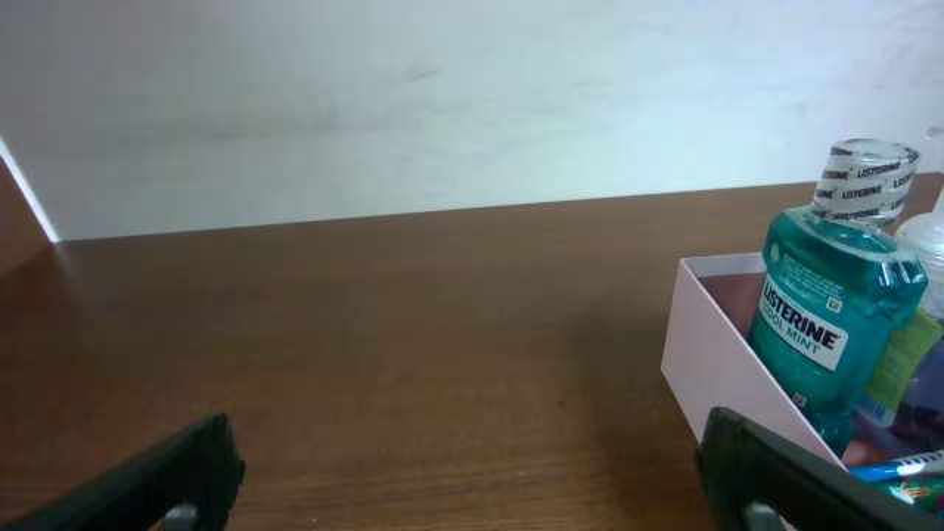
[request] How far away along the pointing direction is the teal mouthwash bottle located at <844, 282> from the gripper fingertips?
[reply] Approximately 12.1 centimetres.
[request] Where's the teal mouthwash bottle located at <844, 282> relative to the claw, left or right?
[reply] Right.
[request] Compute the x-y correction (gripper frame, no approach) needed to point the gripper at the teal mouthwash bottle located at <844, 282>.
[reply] Right 17.0 centimetres and down 3.0 centimetres.
